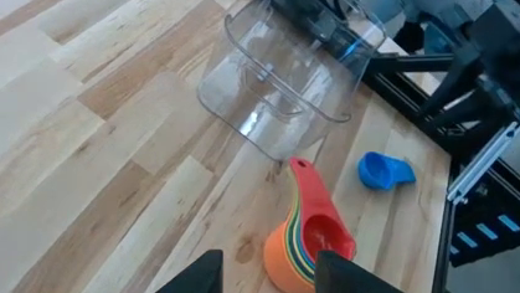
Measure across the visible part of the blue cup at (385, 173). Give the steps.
True size ≈ 5.1 cm
Opposite edges: (385, 155), (385, 190)
Apparent size = 190 - 155 = 35 px
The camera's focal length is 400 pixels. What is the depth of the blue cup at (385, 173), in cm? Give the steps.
Distance from the camera = focal length · true size / apparent size = 400 · 5.1 / 35 = 58.3 cm
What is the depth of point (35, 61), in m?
0.41
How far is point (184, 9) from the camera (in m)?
0.55
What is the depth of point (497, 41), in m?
0.37
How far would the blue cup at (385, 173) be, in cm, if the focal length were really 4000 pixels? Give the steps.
Distance from the camera = focal length · true size / apparent size = 4000 · 5.1 / 35 = 582.9 cm
